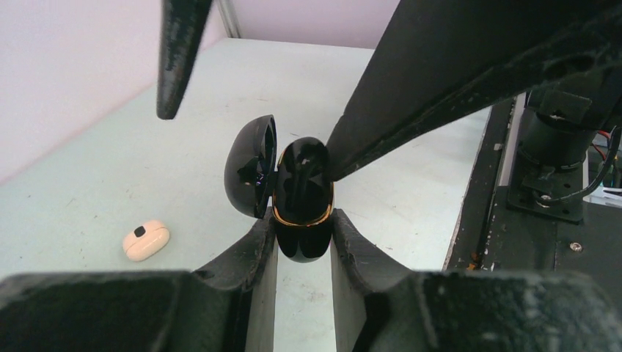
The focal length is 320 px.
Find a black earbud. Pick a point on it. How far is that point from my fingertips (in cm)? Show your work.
Where the fingertips would meet: pixel (307, 214), depth ≈ 14.9 cm
Black earbud: pixel (298, 186), depth ≈ 11.3 cm
Forward = object depth - fingertip depth = 11.3 - 14.9 = -3.6 cm
Right of the fingertips ≈ -0.3 cm
Down from the fingertips ≈ -1.4 cm
Total distance = sqrt(forward^2 + right^2 + down^2) = sqrt((-3.6)^2 + (-0.3)^2 + (-1.4)^2) = 3.9 cm
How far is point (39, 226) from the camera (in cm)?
45.6
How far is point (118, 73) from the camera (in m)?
0.670
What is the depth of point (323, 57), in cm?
70.1
